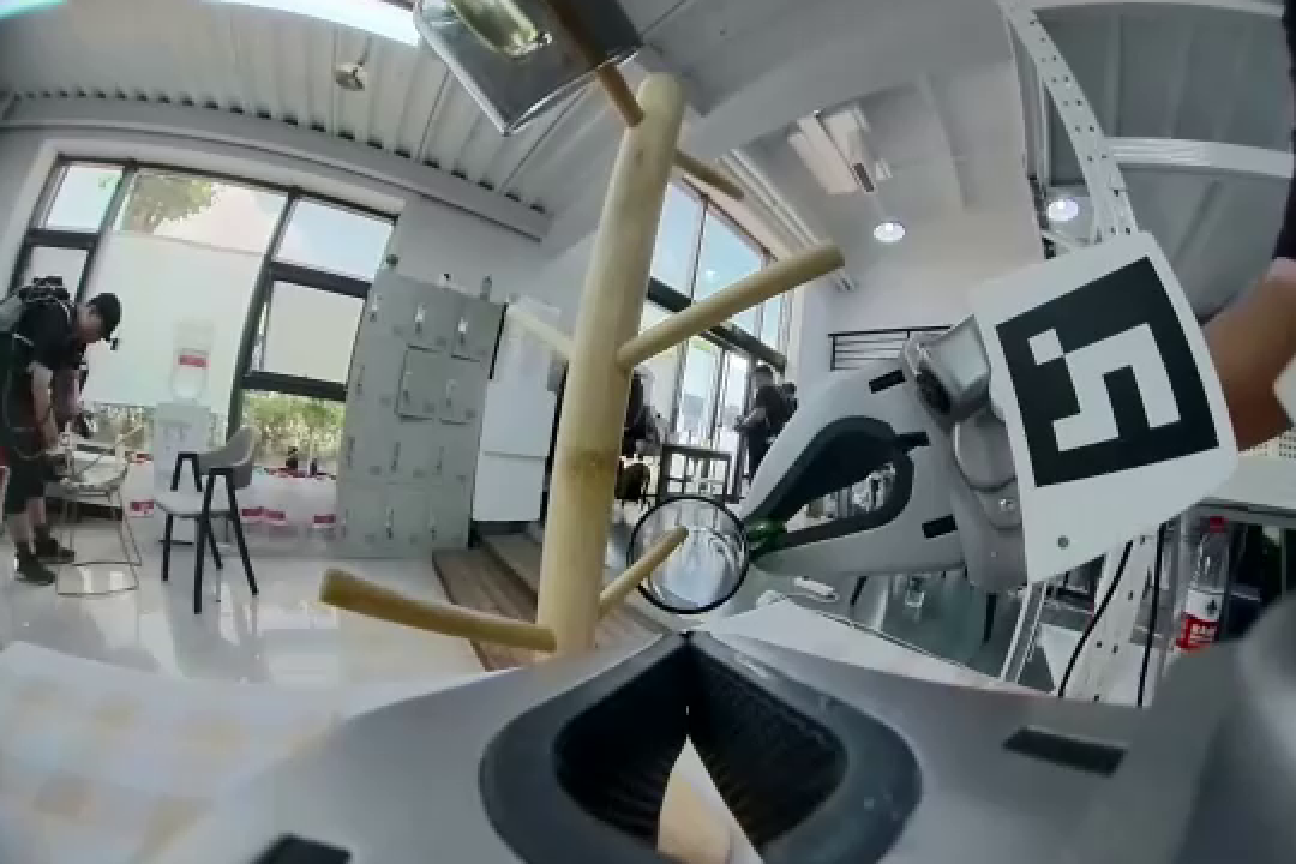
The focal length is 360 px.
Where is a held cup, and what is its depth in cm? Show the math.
Position in the image: (690, 558)
Edge pixels: (627, 554), (747, 554)
Apparent size = 747 - 627 = 120 px
Real size ≈ 5.6 cm
Depth = focal length · real size / apparent size = 360 · 5.6 / 120 = 16.8 cm
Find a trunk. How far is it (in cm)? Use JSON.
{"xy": [613, 334], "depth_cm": 10.8}
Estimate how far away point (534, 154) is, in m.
2.055
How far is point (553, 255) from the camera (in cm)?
300.7
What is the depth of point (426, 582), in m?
1.836
